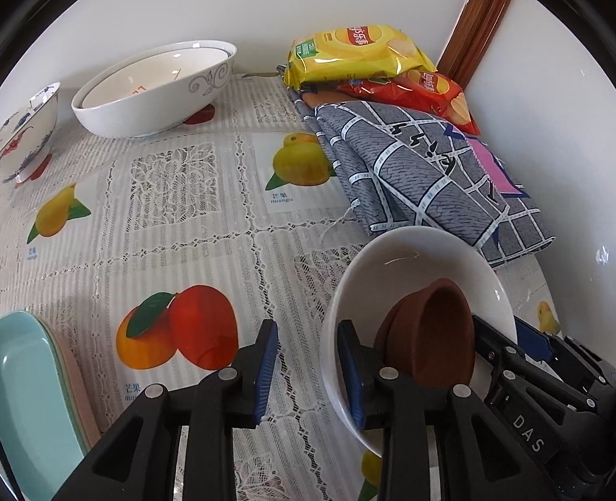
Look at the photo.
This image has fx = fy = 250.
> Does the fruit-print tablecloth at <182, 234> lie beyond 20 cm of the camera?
No
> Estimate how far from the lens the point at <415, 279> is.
13.5 cm
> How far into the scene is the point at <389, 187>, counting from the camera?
16.1 cm
